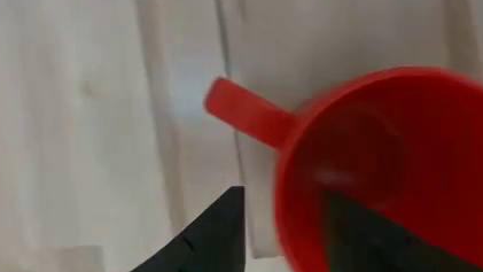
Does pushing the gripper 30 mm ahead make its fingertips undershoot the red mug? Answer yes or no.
Yes.

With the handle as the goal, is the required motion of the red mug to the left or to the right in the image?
left

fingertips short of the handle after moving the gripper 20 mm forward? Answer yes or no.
Yes.

